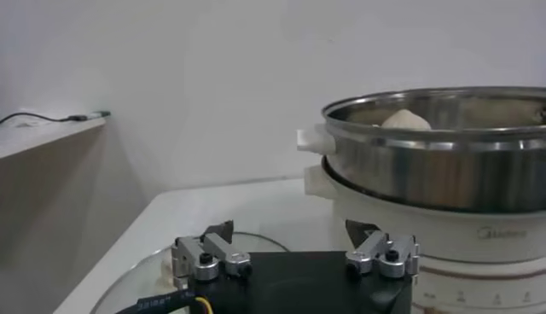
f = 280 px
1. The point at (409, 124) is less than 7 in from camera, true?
Nope.
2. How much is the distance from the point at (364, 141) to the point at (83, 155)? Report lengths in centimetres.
71.3 cm.
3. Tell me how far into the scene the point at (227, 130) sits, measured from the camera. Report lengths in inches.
27.0 in.
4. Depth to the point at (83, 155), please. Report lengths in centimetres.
70.1 cm.
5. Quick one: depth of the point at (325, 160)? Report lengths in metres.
0.386 m.
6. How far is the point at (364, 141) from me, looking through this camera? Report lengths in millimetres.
278 mm.
